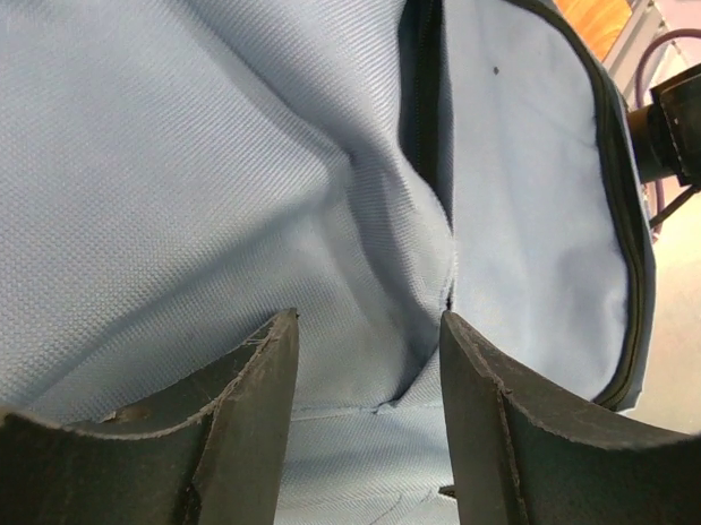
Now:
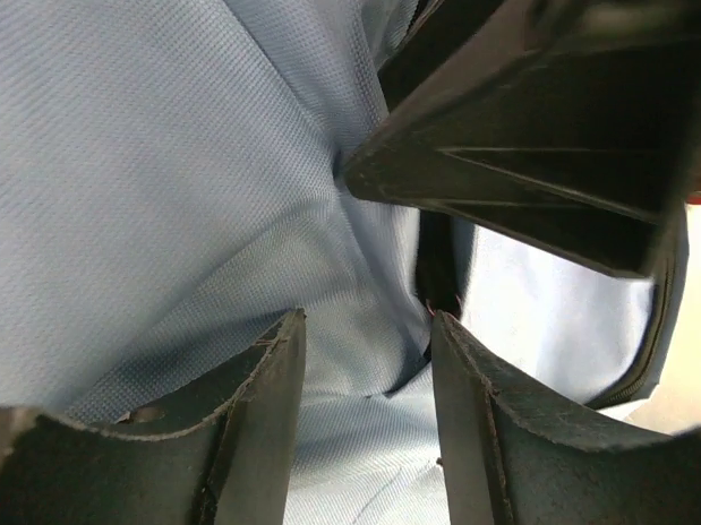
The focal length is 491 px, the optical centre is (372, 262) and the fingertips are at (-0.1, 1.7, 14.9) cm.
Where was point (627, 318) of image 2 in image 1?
[606, 329]
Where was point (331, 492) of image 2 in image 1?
[327, 516]
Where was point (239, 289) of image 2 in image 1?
[229, 287]
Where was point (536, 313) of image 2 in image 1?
[520, 322]
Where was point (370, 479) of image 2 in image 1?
[369, 505]
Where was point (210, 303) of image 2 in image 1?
[197, 302]
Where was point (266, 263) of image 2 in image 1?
[258, 260]
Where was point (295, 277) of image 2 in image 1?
[288, 276]
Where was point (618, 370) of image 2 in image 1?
[602, 379]
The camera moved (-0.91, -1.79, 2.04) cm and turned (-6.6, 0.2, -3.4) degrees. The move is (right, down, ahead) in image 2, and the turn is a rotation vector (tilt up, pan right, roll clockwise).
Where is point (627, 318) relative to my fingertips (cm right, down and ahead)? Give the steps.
Match in image 1: (606, 329)
Lens distortion: small
With the camera's turn undone = (606, 329) rotated by (6.6, -0.2, 3.4) degrees = (599, 285)
Shift in y = 285 - 318 = -33 px
Pixels from centre = 285 - 262 = 23 px
Depth = (focal length × move down - pixels from centre × move ahead) / shift = (491 × (-1.79) - 23 × 2.04) / (-33) = (-878.89 - 46.92) / (-33) = -925.81 / (-33) = 28.1 cm
Right of the camera = (x - centre x) × depth / focal length = (627 - 372) × 28.1 / 491 = 14.6 cm
Down from the camera = (y - centre y) × depth / focal length = (318 - 262) × 28.1 / 491 = 3.2 cm
Offset = (right, down, depth) - fingertips = (14.6, 3.2, 28.1) - (-0.1, 1.7, 14.9) = (14.7, 1.5, 13.2) cm
Between the fingers? no
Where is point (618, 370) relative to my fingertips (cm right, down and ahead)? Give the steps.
Match in image 1: (602, 379)
Lens distortion: small
With the camera's turn undone = (602, 379) rotated by (6.6, -0.2, 3.4) degrees = (589, 333)
Shift in y = 333 - 370 = -37 px
Pixels from centre = 333 - 262 = 71 px
Depth = (focal length × move down - pixels from centre × move ahead) / shift = (491 × (-1.79) - 71 × 2.04) / (-37) = (-878.89 - 144.84) / (-37) = -1023.73 / (-37) = 27.7 cm
Right of the camera ≈ 14.1 cm
Down from the camera ≈ 6.1 cm
Offset = (right, down, depth) - fingertips = (14.1, 6.1, 27.7) - (-0.1, 1.7, 14.9) = (14.2, 4.4, 12.8) cm
Between the fingers? no
